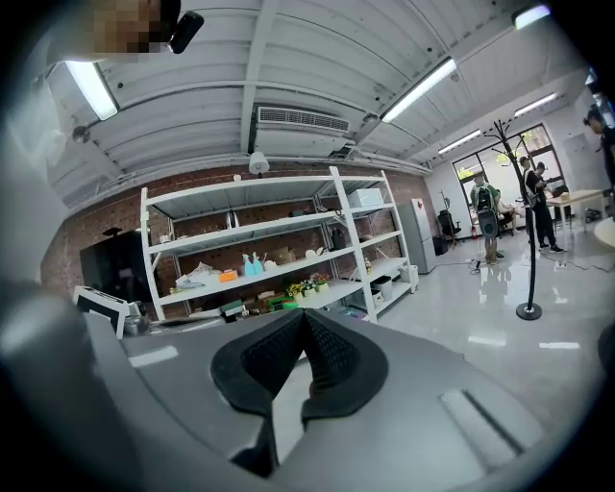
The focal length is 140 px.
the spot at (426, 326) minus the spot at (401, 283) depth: -0.87m
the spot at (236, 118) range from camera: 1.36m
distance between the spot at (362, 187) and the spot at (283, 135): 1.40m
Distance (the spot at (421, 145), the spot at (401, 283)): 3.32m
